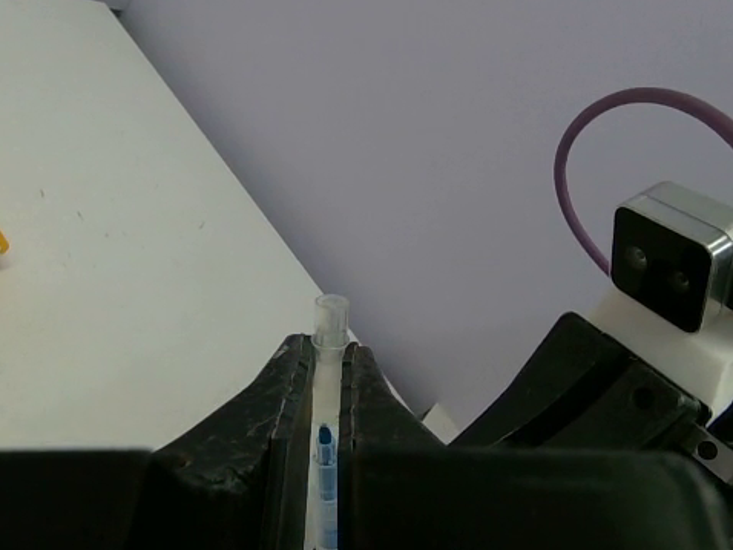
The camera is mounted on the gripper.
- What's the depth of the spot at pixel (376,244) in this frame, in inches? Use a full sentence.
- The camera is separated from the spot at pixel (376,244) by 30.5 in.
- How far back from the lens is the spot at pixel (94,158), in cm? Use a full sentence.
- From where the picture was taken, the spot at pixel (94,158) is about 61.1 cm away.
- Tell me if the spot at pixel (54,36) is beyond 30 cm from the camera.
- Yes
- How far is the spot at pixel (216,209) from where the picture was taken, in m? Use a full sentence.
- Measured from the camera, the spot at pixel (216,209) is 0.717 m away.
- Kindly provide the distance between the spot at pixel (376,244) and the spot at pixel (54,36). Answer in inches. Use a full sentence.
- The spot at pixel (54,36) lies at a distance from the spot at pixel (376,244) of about 17.7 in.
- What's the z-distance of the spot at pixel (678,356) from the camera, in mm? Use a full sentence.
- Looking through the camera, the spot at pixel (678,356) is about 210 mm away.
